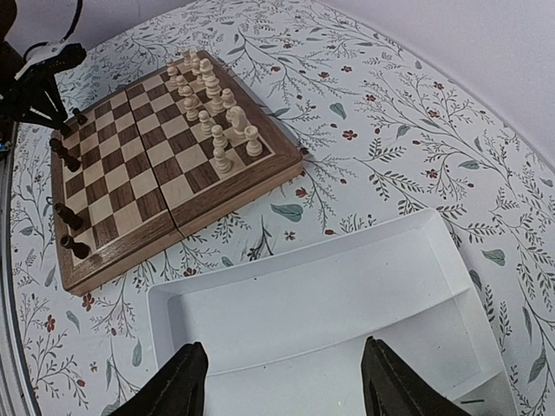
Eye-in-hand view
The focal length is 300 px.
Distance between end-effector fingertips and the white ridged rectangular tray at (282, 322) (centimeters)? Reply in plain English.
Estimated at 15.1 cm.
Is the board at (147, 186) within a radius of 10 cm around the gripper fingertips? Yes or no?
No
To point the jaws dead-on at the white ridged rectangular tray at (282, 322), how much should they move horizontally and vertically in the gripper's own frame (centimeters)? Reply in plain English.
Shift 0.2 cm to the right and 10.3 cm down.
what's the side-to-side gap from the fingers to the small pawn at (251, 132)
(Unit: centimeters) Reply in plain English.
2.7 cm to the left.
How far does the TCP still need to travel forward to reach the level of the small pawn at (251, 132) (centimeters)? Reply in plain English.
22.2 cm forward.
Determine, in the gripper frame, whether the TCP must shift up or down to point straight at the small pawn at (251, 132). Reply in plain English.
In the end effector's frame, the vertical direction toward the small pawn at (251, 132) is up.
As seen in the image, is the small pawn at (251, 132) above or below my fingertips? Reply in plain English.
The small pawn at (251, 132) appears above the fingertips in the image.
